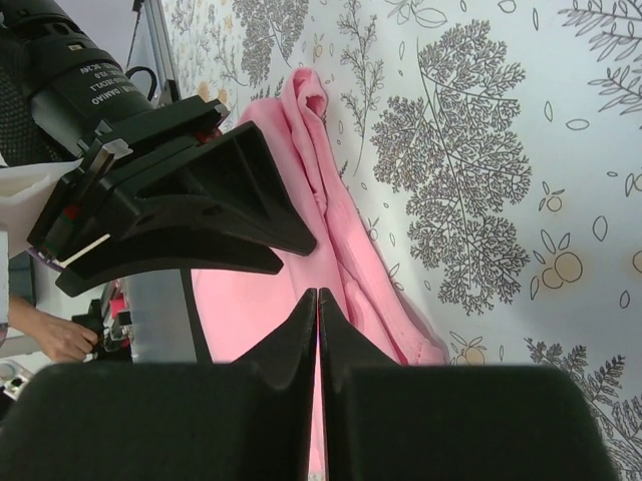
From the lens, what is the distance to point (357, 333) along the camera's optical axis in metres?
0.099

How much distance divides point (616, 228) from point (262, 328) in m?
0.230

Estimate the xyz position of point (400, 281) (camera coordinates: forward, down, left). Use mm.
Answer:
(216, 20, -43)

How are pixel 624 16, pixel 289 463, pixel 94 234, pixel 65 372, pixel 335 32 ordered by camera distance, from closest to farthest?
pixel 65 372 < pixel 289 463 < pixel 624 16 < pixel 94 234 < pixel 335 32

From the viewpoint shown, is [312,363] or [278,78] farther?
[278,78]

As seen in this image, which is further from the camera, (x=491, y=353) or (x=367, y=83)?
(x=367, y=83)

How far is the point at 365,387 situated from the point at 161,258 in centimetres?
18.2

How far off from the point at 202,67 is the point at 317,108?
0.785 ft

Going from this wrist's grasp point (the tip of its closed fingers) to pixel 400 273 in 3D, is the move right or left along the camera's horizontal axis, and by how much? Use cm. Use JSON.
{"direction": "right", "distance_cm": 4.5}

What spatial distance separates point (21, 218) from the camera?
0.134 meters

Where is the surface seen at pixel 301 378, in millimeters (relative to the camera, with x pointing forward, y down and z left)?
(70, 24, 4)

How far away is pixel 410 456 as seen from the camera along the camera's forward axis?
1.16 inches

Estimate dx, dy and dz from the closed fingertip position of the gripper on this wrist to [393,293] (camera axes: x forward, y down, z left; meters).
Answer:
(0.069, 0.008, -0.041)

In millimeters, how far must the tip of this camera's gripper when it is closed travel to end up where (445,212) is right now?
81

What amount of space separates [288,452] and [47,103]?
0.556 ft

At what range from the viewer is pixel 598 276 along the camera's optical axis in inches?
5.50

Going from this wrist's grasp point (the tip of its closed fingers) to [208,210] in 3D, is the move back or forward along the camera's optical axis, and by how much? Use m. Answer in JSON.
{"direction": "forward", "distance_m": 0.024}

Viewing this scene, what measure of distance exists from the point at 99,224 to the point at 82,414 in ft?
0.432

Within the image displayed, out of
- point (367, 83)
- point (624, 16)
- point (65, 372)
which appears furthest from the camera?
point (367, 83)

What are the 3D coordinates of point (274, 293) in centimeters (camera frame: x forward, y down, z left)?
(28.8, 3.5, 3.4)

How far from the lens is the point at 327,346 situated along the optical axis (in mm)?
90

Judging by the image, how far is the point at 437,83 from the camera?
18.9 centimetres

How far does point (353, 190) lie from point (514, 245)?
105mm

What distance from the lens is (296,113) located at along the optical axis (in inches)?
10.18

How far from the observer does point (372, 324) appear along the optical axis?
0.220 meters

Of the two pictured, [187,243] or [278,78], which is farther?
[278,78]

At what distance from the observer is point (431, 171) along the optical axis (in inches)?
7.68
